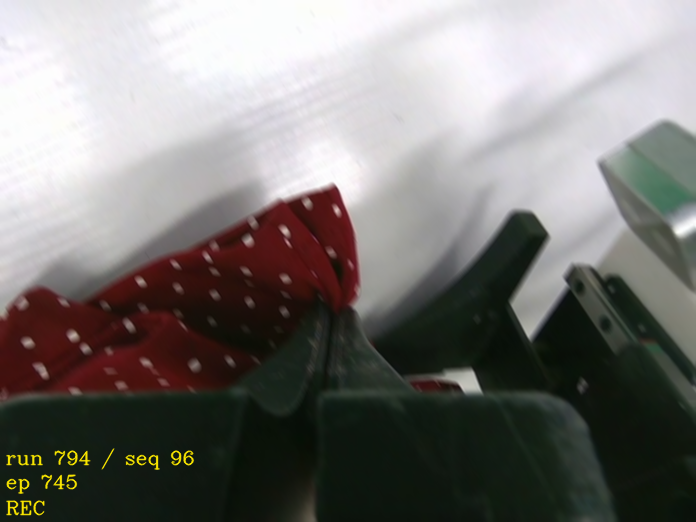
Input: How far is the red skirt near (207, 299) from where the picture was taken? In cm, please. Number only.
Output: 15.0
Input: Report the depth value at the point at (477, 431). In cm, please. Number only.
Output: 3.2
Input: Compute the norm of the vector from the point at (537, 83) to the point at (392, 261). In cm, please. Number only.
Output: 11.9
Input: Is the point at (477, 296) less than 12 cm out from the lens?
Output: No
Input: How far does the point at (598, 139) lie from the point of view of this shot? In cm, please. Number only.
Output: 25.7
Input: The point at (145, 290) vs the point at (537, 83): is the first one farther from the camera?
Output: No
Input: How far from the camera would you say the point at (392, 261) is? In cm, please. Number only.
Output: 21.7
